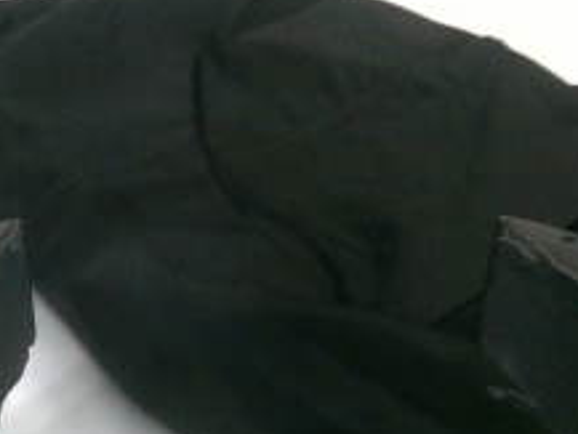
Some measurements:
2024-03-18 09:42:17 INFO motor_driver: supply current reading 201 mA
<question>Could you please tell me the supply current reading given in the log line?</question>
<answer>201 mA</answer>
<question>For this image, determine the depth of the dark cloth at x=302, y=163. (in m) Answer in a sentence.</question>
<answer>Its depth is about 0.180 m.</answer>
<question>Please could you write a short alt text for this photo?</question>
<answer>A close-up of dark fabric on a pale surface, with gripper fingers visible at the left and right edges.</answer>
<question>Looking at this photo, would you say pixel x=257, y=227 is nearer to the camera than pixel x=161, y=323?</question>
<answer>Nope.</answer>
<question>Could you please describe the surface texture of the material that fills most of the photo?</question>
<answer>It looks soft and wrinkled, with several creases and folds running across it.</answer>
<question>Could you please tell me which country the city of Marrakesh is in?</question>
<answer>Morocco</answer>
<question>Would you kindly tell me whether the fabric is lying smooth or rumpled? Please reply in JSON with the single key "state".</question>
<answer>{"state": "rumpled"}</answer>
